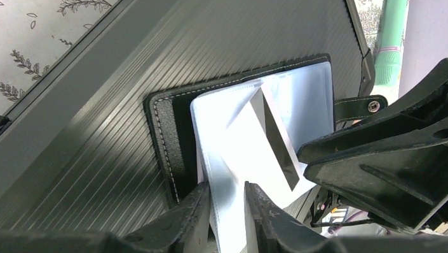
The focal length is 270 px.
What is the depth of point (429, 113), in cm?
18.5
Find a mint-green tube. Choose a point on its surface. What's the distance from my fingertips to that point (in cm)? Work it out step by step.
Where the fingertips would meet: at (228, 188), depth ≈ 14.9 cm
Mint-green tube: at (389, 53), depth ≈ 50.1 cm
Forward = object depth - fingertip depth = 50.1 - 14.9 = 35.2 cm
Right of the fingertips ≈ 29.2 cm
Down from the fingertips ≈ -20.3 cm
Straight-line distance = √(forward² + right² + down²) = √(35.2² + 29.2² + (-20.3)²) = 50.0 cm
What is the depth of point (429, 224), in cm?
17.5
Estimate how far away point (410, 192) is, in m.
0.17
